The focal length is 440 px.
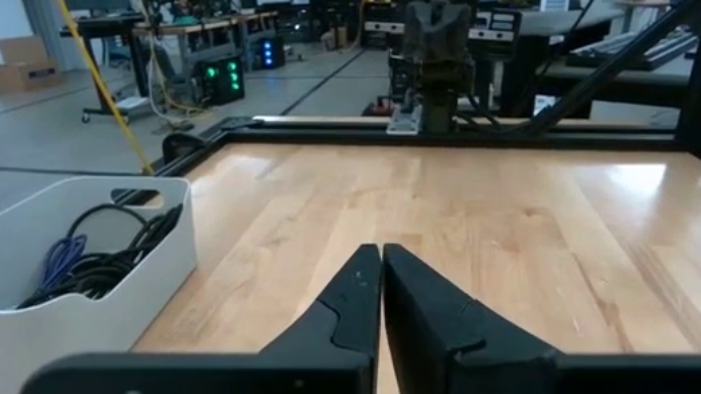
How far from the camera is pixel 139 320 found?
0.324 metres

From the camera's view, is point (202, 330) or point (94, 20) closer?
point (202, 330)

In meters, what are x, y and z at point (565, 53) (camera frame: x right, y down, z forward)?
(0.479, -0.321, 0.974)

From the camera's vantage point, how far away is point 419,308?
73mm

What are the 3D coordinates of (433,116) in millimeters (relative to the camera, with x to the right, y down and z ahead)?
(133, -129, 699)

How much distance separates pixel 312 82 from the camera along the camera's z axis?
479.8cm

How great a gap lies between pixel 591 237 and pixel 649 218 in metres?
0.085

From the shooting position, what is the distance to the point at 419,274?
8.7 centimetres

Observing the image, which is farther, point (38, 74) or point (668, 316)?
point (38, 74)

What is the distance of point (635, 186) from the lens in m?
0.540

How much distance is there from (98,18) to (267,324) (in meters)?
4.687

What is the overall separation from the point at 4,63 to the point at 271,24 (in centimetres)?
322.0

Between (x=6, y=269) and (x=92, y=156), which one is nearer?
(x=6, y=269)

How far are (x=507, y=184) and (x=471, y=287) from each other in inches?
9.03

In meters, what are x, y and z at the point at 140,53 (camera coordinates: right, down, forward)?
(-2.156, -1.478, 4.387)

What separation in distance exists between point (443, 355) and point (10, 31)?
6.795 meters

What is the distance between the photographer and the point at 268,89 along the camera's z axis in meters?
4.713

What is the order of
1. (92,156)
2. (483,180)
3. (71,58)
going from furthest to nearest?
(71,58), (92,156), (483,180)

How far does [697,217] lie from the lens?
464 mm

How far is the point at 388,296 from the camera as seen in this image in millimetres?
92

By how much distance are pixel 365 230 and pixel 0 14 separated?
21.355 ft

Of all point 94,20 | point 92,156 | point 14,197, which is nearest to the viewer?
point 14,197

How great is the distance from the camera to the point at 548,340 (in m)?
0.313
